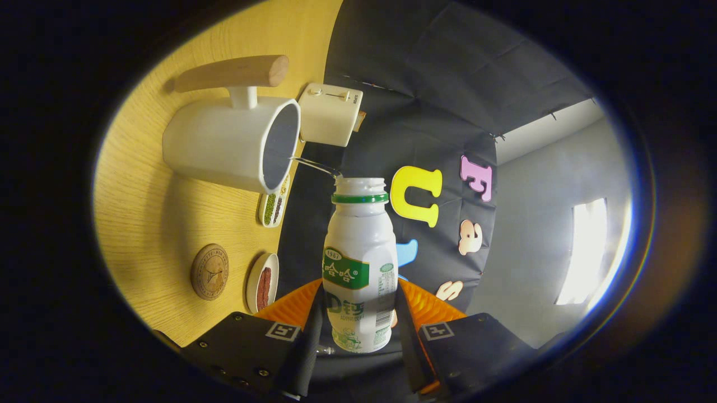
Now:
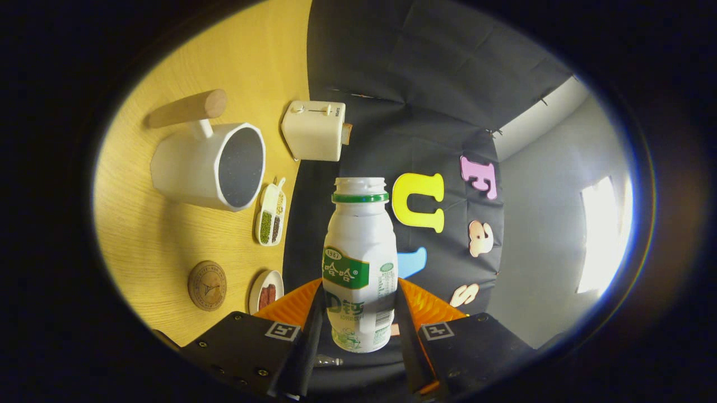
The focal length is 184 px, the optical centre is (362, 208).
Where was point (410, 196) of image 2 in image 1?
[408, 188]
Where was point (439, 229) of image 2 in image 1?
[432, 224]
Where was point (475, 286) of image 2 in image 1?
[459, 284]
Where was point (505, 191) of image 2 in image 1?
[499, 195]
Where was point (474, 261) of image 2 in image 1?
[461, 259]
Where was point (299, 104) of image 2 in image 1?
[317, 87]
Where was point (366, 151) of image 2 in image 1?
[371, 140]
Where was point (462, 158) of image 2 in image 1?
[463, 157]
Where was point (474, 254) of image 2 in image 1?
[462, 252]
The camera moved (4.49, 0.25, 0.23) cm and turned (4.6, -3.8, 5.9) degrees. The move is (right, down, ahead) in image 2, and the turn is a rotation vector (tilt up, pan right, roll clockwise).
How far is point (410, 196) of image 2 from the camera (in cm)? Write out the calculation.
In image 1: (408, 188)
Lens distortion: small
Without the rotation = (408, 188) rotated by (-4.6, 3.8, -5.9) degrees = (419, 197)
Disparity in x = 419 - 410 = 9 px, too small to triangulate
Depth ~ 86.6 cm
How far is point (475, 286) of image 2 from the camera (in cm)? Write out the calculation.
In image 1: (459, 284)
Lens distortion: too large to triangulate
Depth ~ 81.9 cm
